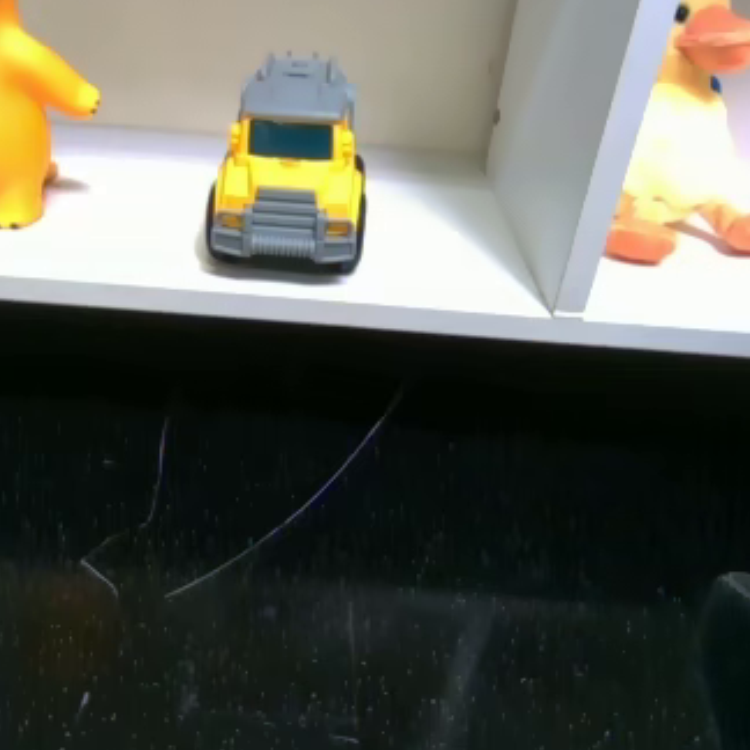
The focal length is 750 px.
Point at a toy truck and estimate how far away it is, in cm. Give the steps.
Position in the image: (288, 204)
Opposite edges: (228, 157), (364, 168)
Apparent size = sqrt((364 - 228)^2 + (168 - 157)^2) = 136 px
Physical size: about 5.3 cm
Distance from the camera = focal length * physical size / apparent size = 750 * 5.3 / 136 = 29.2 cm
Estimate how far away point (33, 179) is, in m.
0.33
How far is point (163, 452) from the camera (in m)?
0.35
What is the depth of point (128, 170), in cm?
39.7
